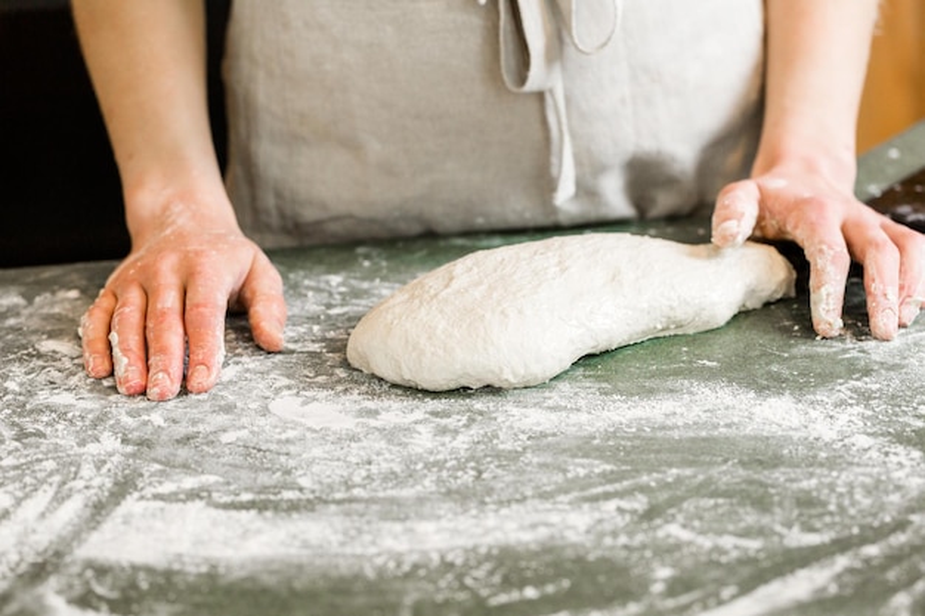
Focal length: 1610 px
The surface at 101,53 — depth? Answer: 1.49 m
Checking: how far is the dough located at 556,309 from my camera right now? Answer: 1.21 m
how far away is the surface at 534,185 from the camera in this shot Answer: 1.52 m
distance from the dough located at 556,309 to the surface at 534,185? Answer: 0.33 m
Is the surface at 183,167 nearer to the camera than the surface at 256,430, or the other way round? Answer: the surface at 256,430
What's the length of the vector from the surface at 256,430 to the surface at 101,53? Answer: 0.52 m
